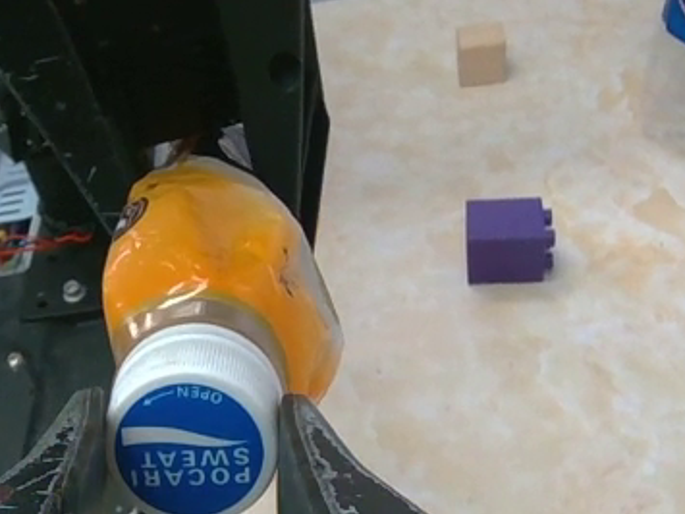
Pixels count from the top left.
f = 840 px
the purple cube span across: 1.7 in
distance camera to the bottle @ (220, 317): 5.9 in
